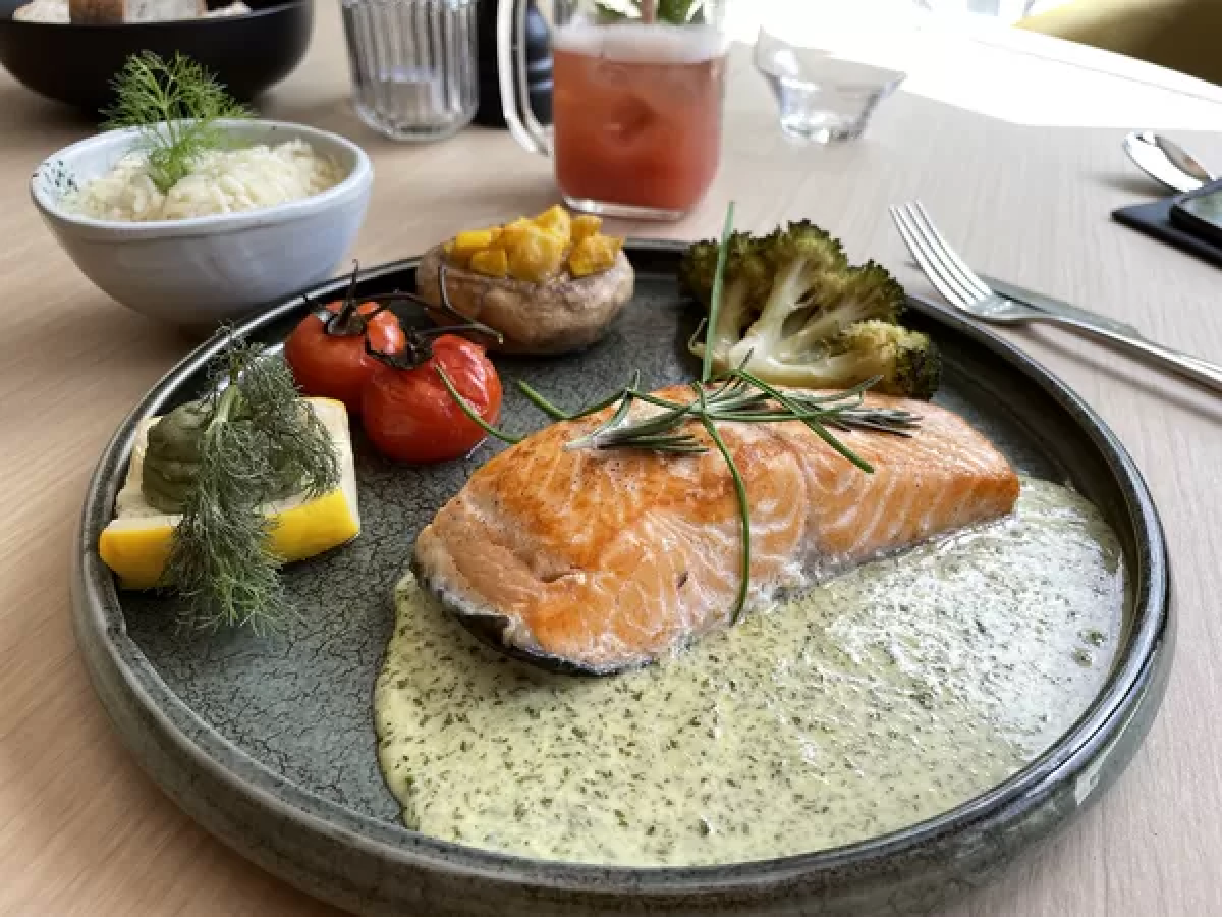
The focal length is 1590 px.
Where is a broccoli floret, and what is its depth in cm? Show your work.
Location: (809, 314)
Edges: (683, 261), (939, 367)
Apparent size = sqrt((939 - 683)^2 + (367 - 261)^2) = 277 px
Physical size: about 8.9 cm
Depth = focal length * physical size / apparent size = 1590 * 8.9 / 277 = 51.1 cm
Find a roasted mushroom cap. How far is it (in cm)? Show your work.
Location: (532, 304)
Edges: (416, 290), (618, 312)
Apparent size = sqrt((618 - 416)^2 + (312 - 290)^2) = 203 px
Physical size: about 6.4 cm
Depth = focal length * physical size / apparent size = 1590 * 6.4 / 203 = 50.1 cm
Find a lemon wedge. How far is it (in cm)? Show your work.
Location: (288, 514)
Edges: (98, 543), (355, 486)
Apparent size = sqrt((355 - 98)^2 + (543 - 486)^2) = 263 px
Physical size: about 6.7 cm
Depth = focal length * physical size / apparent size = 1590 * 6.7 / 263 = 40.5 cm
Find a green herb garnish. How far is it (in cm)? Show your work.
Location: (719, 408)
Edges: (459, 404), (915, 420)
Apparent size = sqrt((915 - 459)^2 + (420 - 404)^2) = 456 px
Physical size: about 12.6 cm
Depth = focal length * physical size / apparent size = 1590 * 12.6 / 456 = 43.9 cm
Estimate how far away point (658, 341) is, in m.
0.52
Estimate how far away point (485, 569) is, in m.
0.40
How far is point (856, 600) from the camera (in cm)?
41.9
